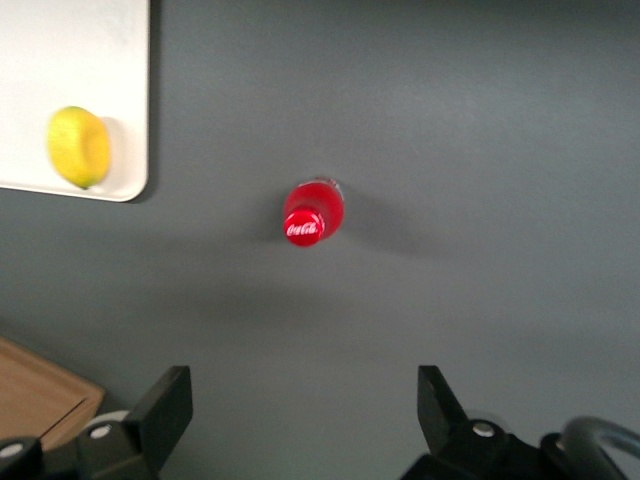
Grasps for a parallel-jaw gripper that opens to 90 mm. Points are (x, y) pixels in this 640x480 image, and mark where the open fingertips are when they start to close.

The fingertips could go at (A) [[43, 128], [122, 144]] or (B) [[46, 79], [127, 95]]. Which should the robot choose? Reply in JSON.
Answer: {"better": "A", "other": "misses"}

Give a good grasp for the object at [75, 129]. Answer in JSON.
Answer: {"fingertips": [[74, 187], [93, 106]]}

